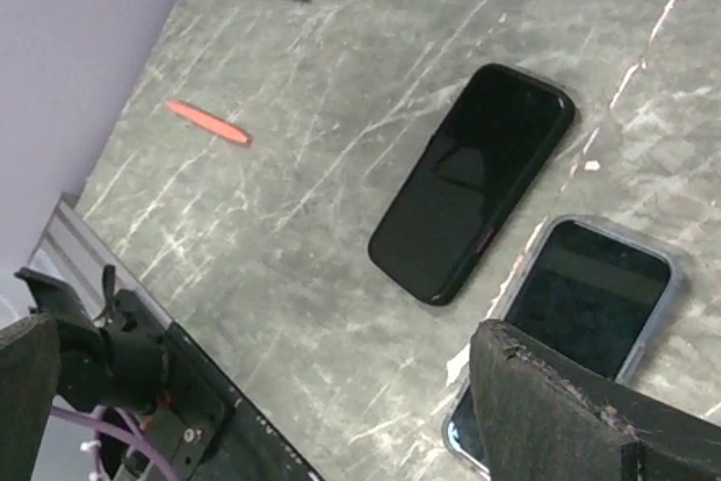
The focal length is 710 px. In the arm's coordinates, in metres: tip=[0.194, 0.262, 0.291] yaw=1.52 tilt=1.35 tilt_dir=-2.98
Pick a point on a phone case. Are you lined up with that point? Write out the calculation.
Phone case: pixel (587, 221)
Spot straight below the gripper: (679, 446)
Offset right in the image ≈ -0.024 m
Offset up in the image ≈ 0.124 m
Image right, in the arm's axes = (cos(yaw), sin(yaw)) = (cos(1.52), sin(1.52)) = (0.051, 0.999)
Image up, in the arm's axes = (-sin(yaw), cos(yaw)) = (-0.999, 0.051)
Move = offset right × image right + offset up × image up = -0.024 × (0.051, 0.999) + 0.124 × (-0.999, 0.051) = (-0.125, -0.018) m
Target = tip + move = (0.194, 0.262) + (-0.125, -0.018) = (0.069, 0.244) m
Length of the move = √((-0.125)² + (-0.018)²) = 0.126 m
Lined up (within 0.02 m)? 0.126 ≥ 0.02, so no
